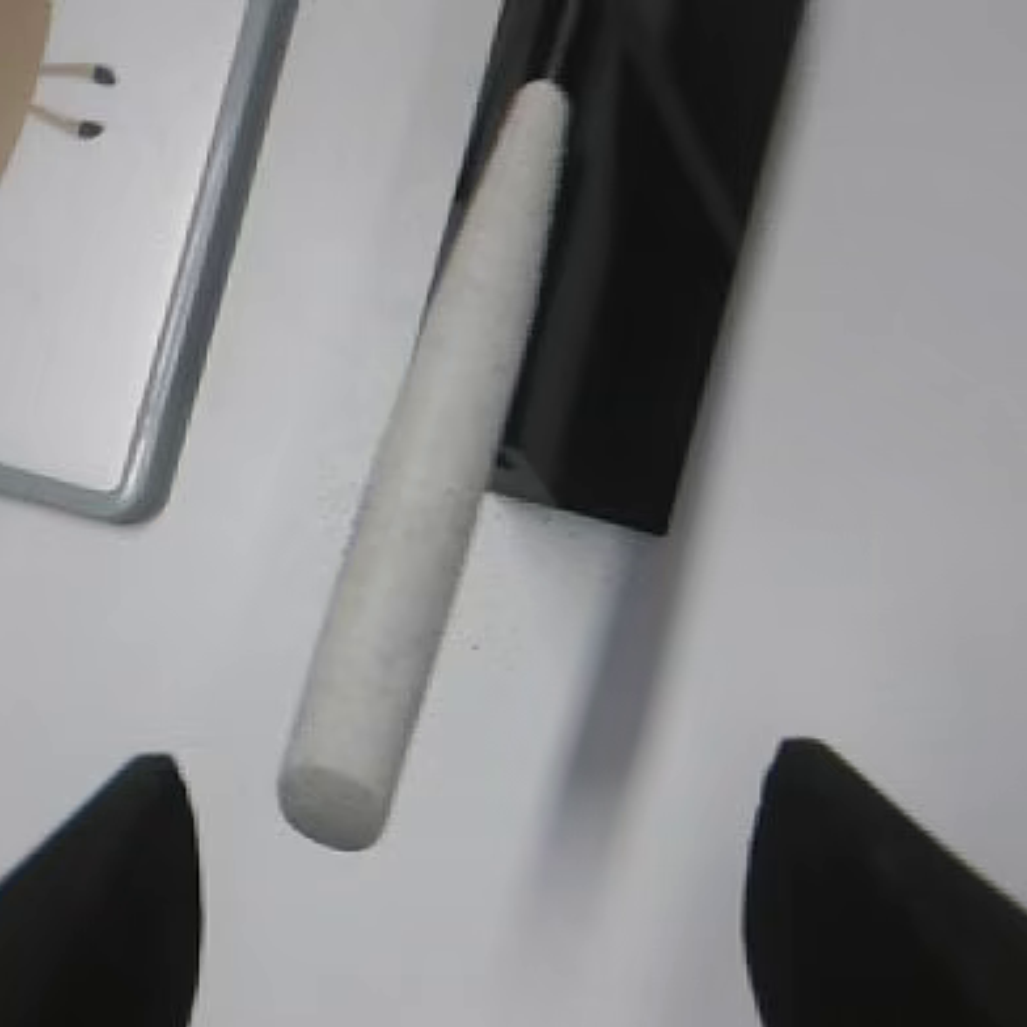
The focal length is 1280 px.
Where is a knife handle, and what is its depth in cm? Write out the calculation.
Pixel: (420, 561)
Endpoints: (318, 841), (550, 79)
Span in pixels = √((550 − 318)² + (841 − 79)²) = 797 px
Real span ≈ 13.0 cm
Distance = focal length × real span ÷ span in pixels = 1280 × 13.0 ÷ 797 = 20.9 cm
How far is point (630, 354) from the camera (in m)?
0.341
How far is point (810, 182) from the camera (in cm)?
34.2
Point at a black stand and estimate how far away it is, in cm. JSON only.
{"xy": [656, 263], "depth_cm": 33.9}
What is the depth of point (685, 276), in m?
0.340
